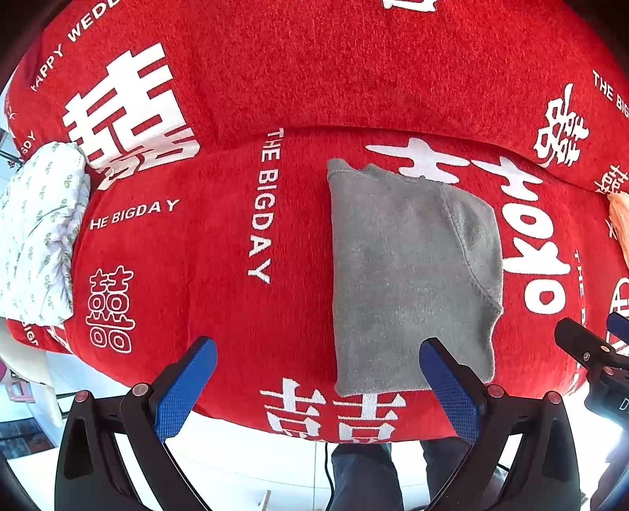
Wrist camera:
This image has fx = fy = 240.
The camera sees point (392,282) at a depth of 25.5 cm.
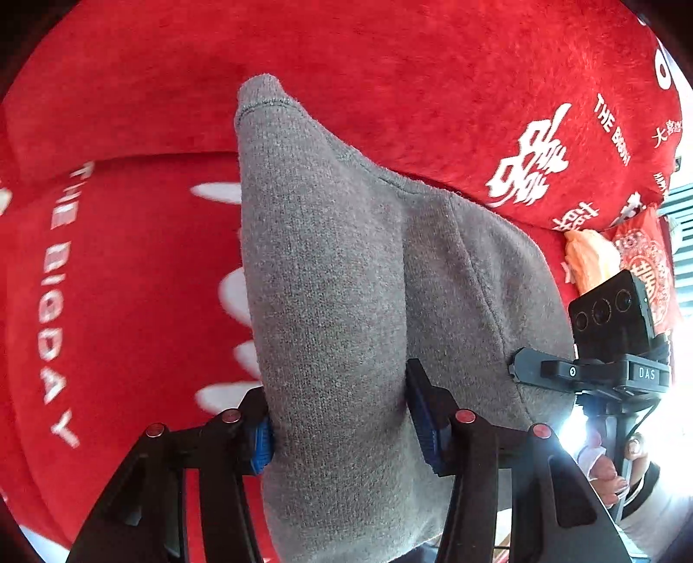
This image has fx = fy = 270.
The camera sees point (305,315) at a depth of 8.5 cm.
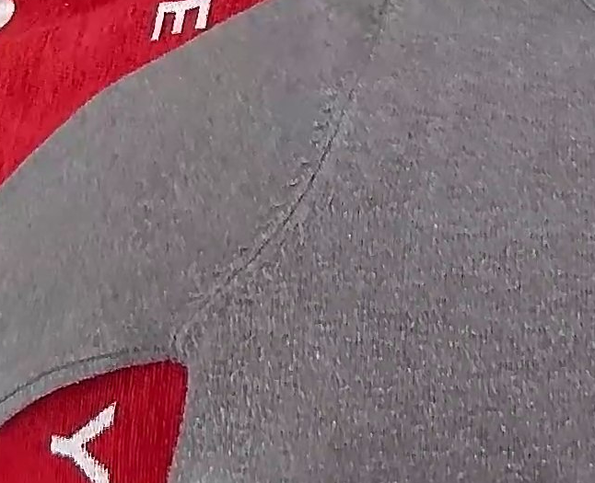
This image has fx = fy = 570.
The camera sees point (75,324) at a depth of 20.1 cm.
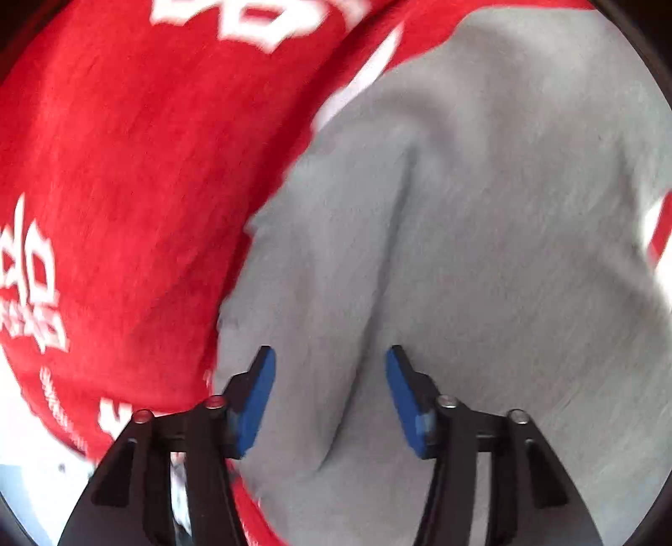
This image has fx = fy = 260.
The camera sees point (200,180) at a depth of 15.1 cm.
